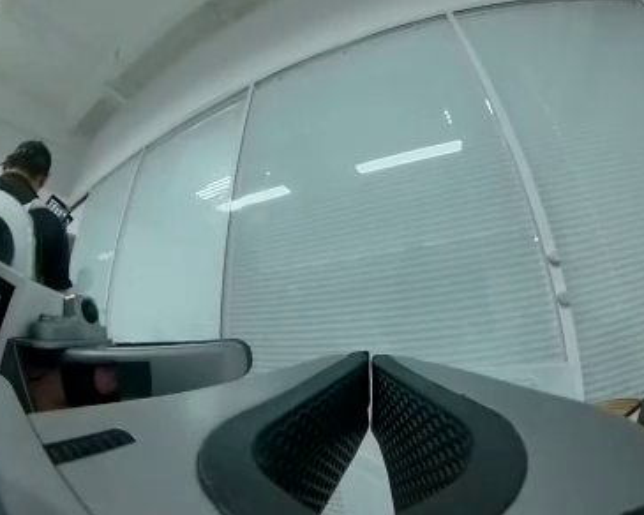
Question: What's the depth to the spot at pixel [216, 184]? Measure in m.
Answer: 1.177 m

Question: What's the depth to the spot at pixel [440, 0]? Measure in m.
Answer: 0.846 m

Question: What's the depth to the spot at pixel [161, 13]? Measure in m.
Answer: 1.492 m

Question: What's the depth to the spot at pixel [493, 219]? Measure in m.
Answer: 0.619 m

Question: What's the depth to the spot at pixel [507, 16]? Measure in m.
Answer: 0.683 m

